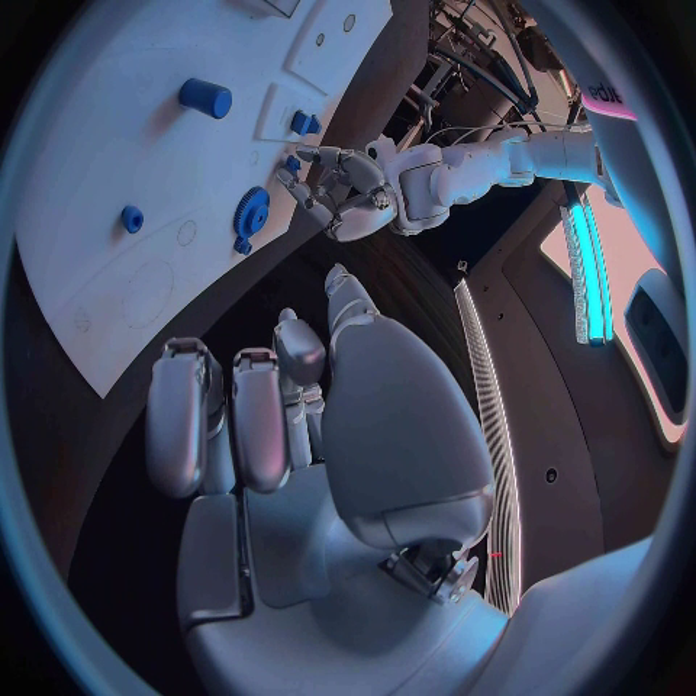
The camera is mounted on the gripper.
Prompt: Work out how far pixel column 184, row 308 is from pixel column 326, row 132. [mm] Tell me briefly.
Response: The direct distance between pixel column 184, row 308 and pixel column 326, row 132 works out to 319mm.

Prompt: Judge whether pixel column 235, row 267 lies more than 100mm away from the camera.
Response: Yes.

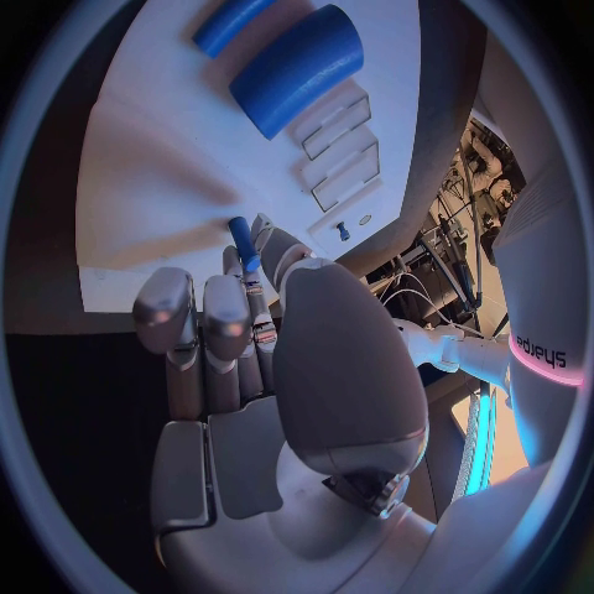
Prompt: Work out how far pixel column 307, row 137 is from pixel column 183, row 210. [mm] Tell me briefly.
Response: The direct distance between pixel column 307, row 137 and pixel column 183, row 210 works out to 103mm.

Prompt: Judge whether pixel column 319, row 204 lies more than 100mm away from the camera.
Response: Yes.

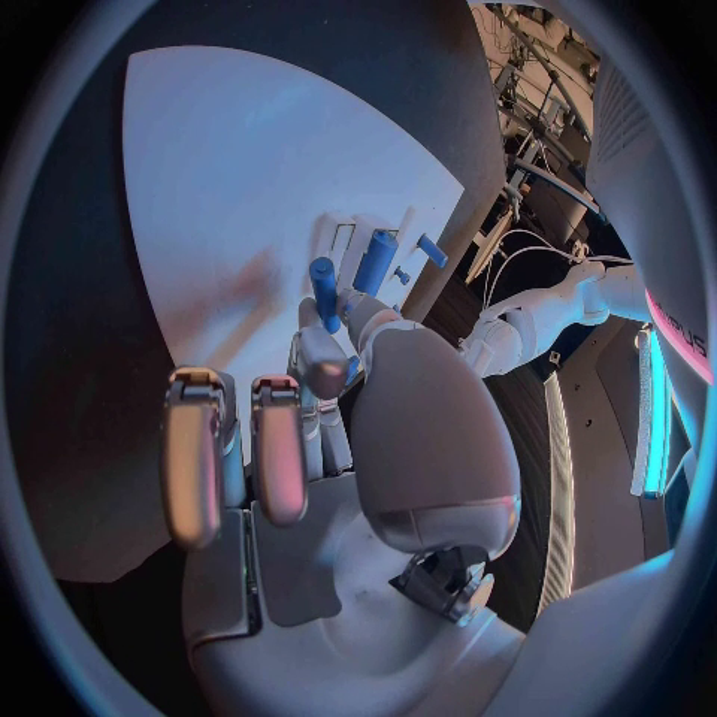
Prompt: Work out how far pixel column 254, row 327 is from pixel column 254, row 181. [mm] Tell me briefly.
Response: The direct distance between pixel column 254, row 327 and pixel column 254, row 181 works out to 85mm.

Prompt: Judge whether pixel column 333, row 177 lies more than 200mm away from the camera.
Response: No.

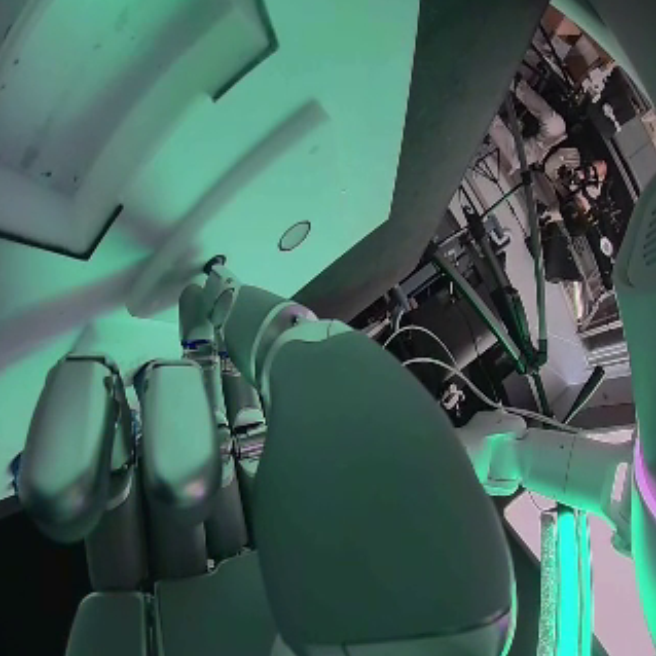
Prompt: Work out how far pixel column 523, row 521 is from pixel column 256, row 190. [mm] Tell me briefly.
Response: The direct distance between pixel column 523, row 521 and pixel column 256, row 190 works out to 2929mm.

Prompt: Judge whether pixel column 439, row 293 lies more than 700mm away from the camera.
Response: Yes.

